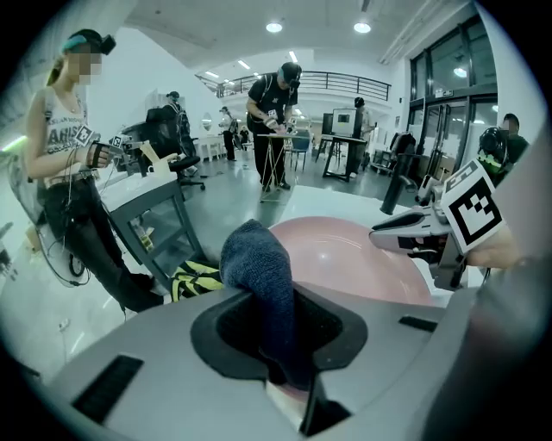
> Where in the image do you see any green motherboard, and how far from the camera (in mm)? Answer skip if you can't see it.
skip
